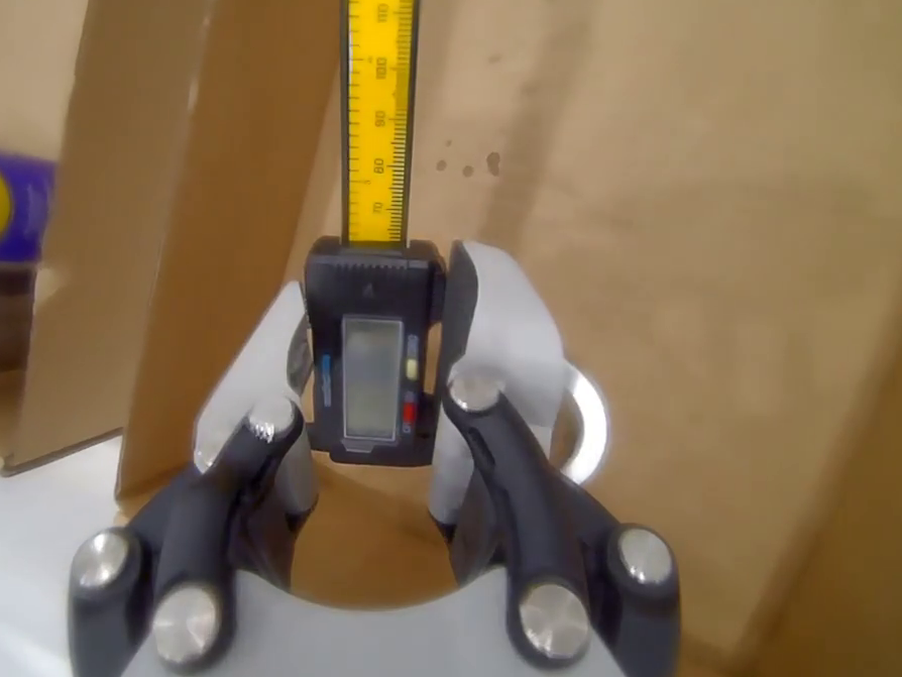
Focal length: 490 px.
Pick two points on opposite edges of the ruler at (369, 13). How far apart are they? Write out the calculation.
Real size ≈ 1.4 cm
Opposite edges: (344, 13), (417, 14)
Apparent size = √((417 - 344)² + (14 - 13)²) = 73 px
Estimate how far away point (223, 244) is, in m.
0.163
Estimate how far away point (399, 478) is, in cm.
18.8
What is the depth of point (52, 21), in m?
0.239
